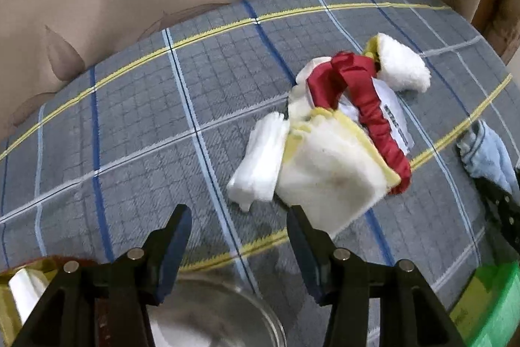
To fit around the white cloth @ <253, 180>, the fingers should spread 2.4 cm.
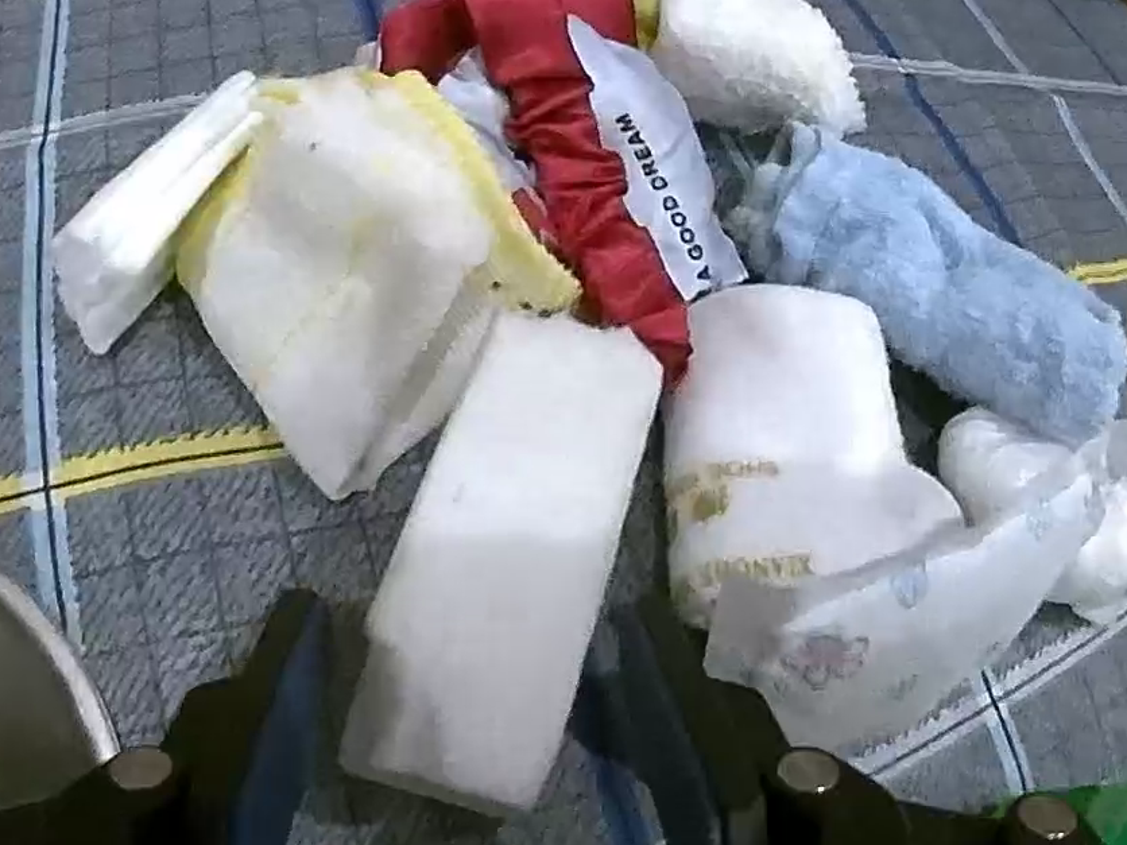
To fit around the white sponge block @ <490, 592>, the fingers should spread 2.7 cm.
